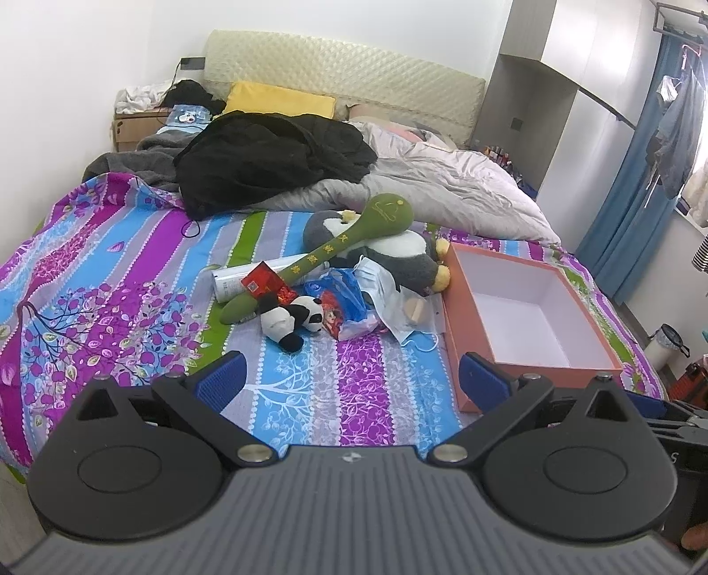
1. Would the surface at (337, 85) be farther from the viewpoint than the surface at (442, 157)?
Yes.
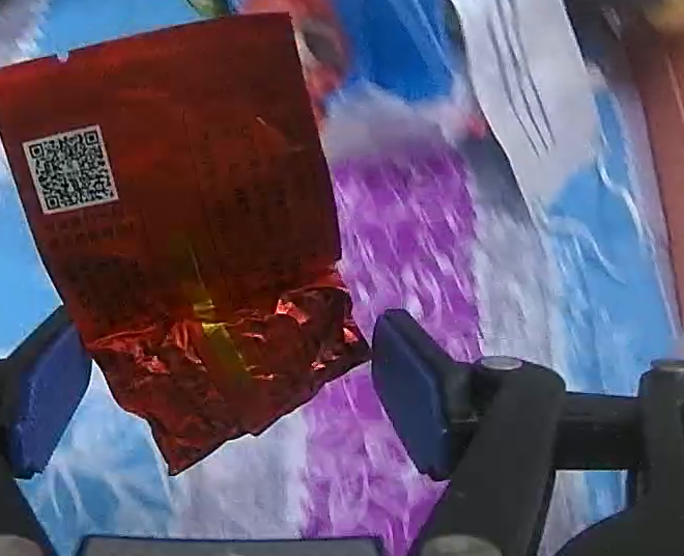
2. Would the surface at (279, 473) be farther from the viewpoint than the surface at (214, 282)?
Yes.
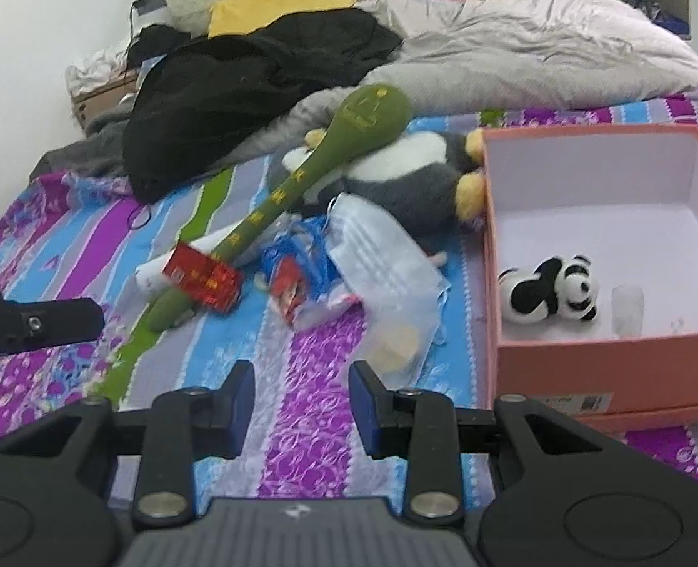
3. Would the surface at (165, 477) be farther from the viewpoint than the surface at (27, 126)?
No.
